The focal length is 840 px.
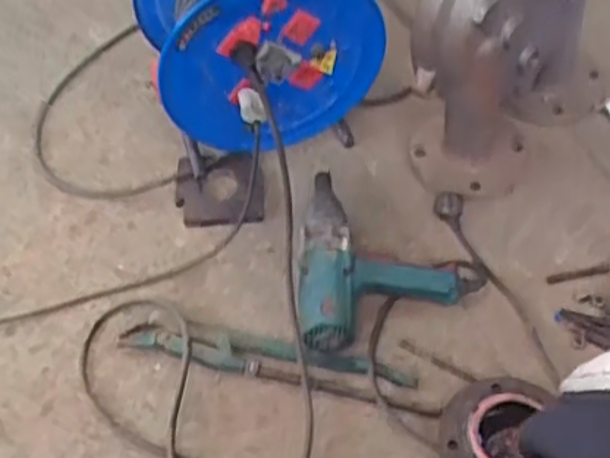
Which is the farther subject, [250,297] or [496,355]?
[250,297]

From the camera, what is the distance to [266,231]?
120.1cm

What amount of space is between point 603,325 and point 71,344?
2.271 feet

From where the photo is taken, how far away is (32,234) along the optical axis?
120.6cm

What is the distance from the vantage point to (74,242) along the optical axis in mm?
1196

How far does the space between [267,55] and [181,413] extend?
47.5 centimetres

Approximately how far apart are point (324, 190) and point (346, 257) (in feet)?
0.34

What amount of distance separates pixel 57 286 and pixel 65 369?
0.14m

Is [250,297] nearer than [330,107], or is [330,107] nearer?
[250,297]

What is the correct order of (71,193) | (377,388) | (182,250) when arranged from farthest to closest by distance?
(71,193)
(182,250)
(377,388)

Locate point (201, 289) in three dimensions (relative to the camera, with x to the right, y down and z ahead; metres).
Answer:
(-0.140, 0.082, 1.136)

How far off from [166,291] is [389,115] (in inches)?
18.36

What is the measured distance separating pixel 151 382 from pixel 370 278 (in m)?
0.31

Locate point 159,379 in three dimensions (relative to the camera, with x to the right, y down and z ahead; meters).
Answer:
(-0.187, 0.193, 1.079)

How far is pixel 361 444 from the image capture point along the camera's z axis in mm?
978

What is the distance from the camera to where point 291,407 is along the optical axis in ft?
3.26

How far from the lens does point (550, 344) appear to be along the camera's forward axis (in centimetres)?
106.8

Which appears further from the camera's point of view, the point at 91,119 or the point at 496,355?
the point at 91,119

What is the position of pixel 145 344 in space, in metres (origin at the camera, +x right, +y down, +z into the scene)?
(-0.204, 0.147, 1.076)

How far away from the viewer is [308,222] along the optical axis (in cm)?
110.4

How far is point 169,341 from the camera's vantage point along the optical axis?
42.41 inches

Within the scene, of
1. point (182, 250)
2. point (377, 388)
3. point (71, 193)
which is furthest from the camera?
point (71, 193)

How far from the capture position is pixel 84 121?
1341mm
